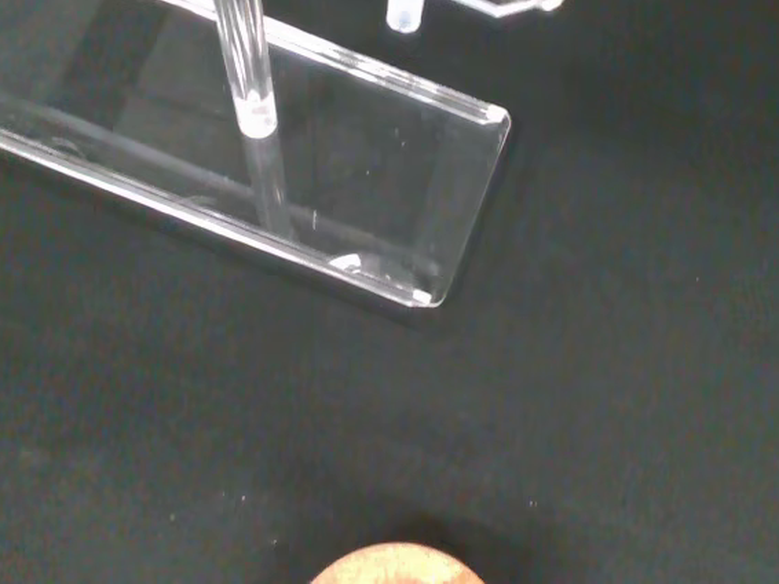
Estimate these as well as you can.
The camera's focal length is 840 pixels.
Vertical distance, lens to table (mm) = 324
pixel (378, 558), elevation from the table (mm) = 28
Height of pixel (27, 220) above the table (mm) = 0
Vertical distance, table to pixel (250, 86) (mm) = 41
